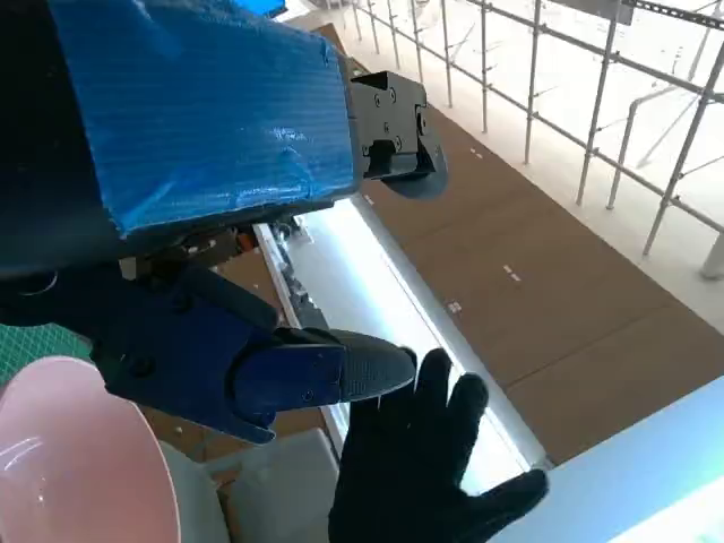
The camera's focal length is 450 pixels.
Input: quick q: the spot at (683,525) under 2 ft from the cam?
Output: no
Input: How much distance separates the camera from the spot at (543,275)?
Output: 6.6 ft
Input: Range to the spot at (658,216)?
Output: 7.9 ft
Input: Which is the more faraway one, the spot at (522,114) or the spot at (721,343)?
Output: the spot at (522,114)
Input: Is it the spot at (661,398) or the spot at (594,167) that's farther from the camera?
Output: the spot at (594,167)
